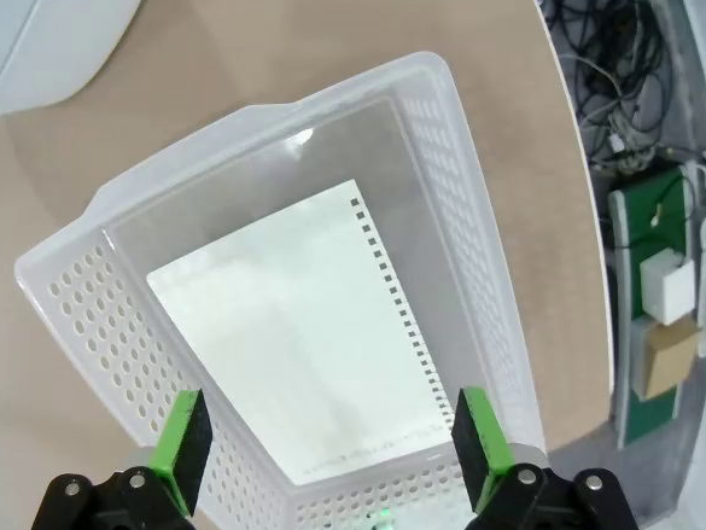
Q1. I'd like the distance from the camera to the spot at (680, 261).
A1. Looks like 37.1 inches.

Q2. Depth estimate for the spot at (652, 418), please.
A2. 50.2 inches.

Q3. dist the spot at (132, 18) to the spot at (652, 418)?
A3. Roughly 69.7 inches in a straight line.

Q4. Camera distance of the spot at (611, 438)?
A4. I'd say 57.2 inches.

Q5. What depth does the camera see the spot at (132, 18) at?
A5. Depth: 7.5 inches.

